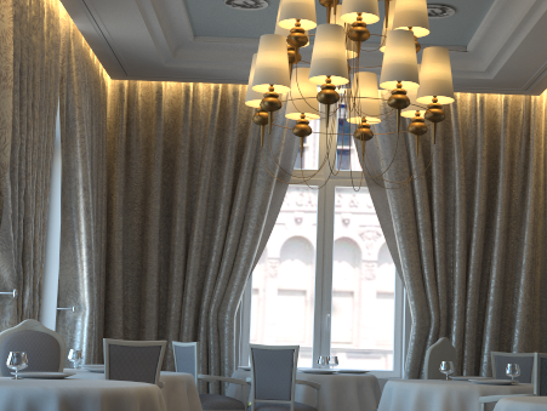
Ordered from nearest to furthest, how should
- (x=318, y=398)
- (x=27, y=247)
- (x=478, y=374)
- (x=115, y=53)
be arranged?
(x=27, y=247)
(x=318, y=398)
(x=115, y=53)
(x=478, y=374)

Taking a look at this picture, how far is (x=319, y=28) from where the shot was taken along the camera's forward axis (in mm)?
6800

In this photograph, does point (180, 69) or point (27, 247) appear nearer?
point (27, 247)

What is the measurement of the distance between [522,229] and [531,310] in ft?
3.22

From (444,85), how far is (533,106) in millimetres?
5568

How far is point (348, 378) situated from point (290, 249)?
8.63 metres

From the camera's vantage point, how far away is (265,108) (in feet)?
23.1

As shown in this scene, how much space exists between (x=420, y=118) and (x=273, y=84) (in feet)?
4.08

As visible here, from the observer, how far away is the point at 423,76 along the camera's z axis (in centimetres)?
718

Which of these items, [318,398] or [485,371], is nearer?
[318,398]

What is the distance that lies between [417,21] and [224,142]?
545 centimetres

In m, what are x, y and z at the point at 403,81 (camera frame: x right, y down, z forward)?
(0.85, -0.81, 6.99)

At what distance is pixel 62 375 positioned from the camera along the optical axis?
697cm

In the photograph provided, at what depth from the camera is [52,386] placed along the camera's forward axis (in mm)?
6091

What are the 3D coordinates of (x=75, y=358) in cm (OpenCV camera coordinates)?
(-172, 133, 947)

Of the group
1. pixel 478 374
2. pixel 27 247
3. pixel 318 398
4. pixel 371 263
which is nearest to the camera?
pixel 27 247

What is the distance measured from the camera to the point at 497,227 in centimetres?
1210

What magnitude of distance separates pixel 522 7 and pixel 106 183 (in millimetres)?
4971

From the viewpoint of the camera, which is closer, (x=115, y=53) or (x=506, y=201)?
(x=115, y=53)

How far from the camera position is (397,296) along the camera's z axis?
12482mm

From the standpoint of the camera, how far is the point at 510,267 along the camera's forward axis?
12.3 meters

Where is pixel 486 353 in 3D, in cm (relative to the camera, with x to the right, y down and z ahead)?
(237, 164, 1187)

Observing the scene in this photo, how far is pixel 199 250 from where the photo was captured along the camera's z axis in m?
12.1
